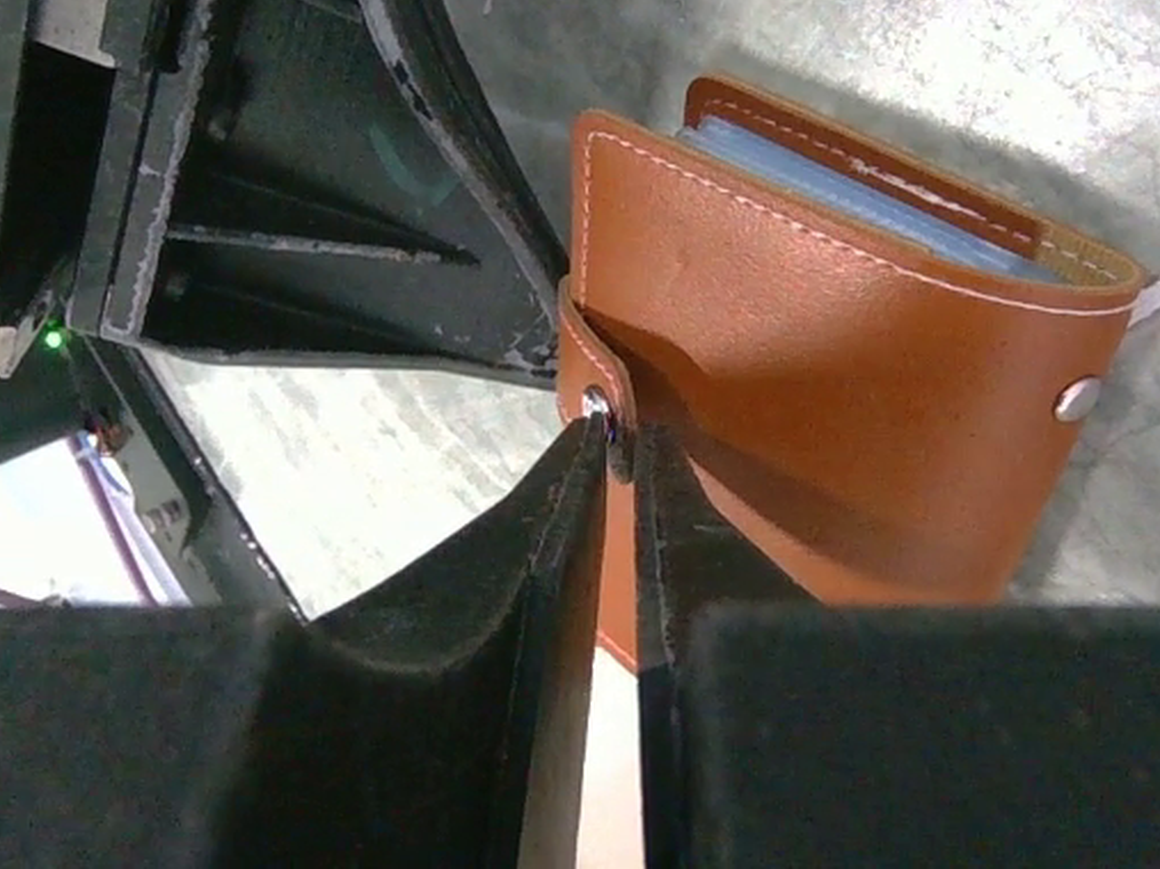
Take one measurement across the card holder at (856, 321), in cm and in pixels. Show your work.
Real span ≈ 7.3 cm
Edge pixels: (574, 246), (1063, 465)
Span in pixels = √((1063 − 574)² + (465 − 246)²) = 536 px
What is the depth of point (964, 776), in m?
0.030
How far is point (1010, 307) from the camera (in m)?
0.111
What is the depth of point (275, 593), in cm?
41.0
